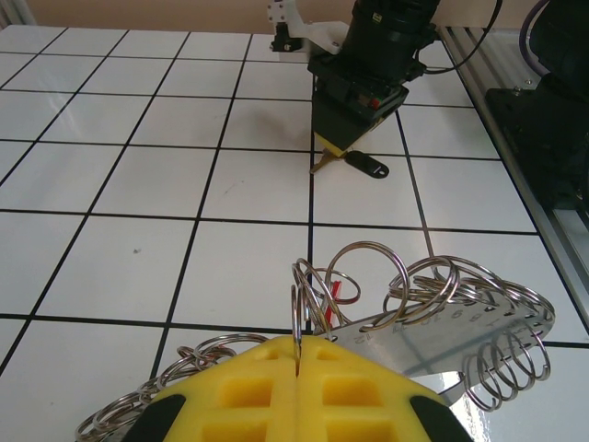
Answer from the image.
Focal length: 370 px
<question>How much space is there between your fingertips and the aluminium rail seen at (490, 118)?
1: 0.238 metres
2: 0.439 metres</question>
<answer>2</answer>
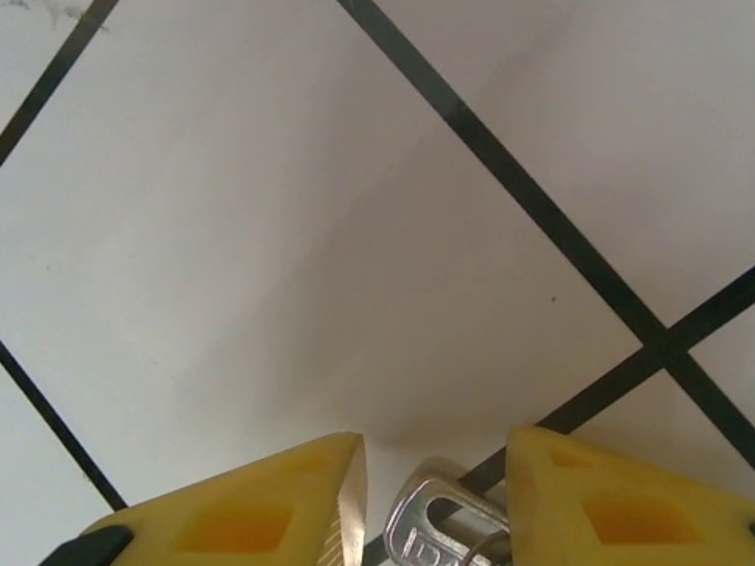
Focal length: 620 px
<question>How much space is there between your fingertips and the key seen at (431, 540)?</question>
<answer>0.017 metres.</answer>
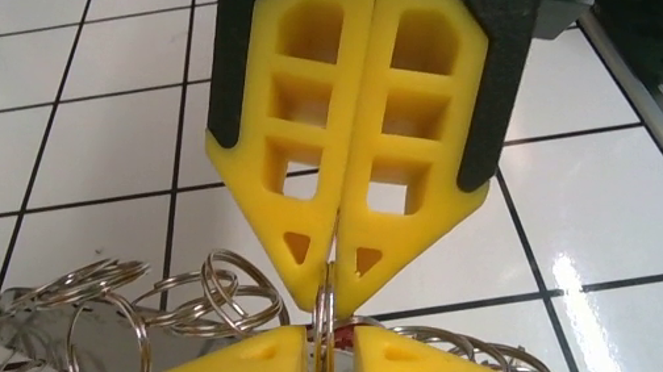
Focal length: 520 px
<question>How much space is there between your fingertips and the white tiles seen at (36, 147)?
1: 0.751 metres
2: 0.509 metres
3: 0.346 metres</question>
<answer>3</answer>
